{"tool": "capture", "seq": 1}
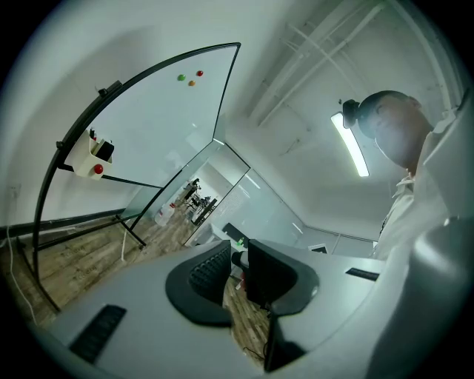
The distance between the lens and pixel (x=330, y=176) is 2.35 m.
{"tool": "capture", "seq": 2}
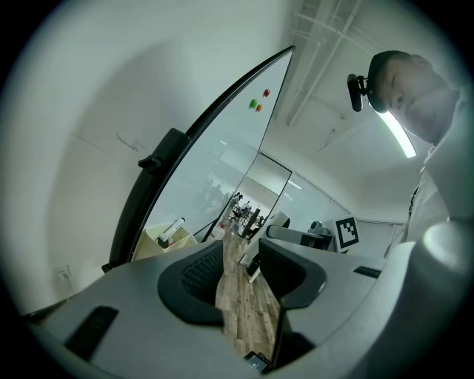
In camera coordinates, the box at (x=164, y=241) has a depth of 0.14 m.
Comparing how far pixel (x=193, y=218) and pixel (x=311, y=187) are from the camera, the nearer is pixel (x=193, y=218).
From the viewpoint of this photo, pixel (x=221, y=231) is 2.09 m away.
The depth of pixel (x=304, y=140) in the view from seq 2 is 2.27 m.
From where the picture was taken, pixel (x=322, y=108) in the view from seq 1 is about 1.51 m away.
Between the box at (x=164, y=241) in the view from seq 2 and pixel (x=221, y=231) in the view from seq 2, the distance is 2.13 m.
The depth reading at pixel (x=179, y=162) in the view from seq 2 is 0.16 m.
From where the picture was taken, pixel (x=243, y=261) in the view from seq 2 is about 2.03 m away.
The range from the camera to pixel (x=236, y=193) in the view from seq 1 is 2.37 m.
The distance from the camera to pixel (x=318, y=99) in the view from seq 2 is 1.51 m.
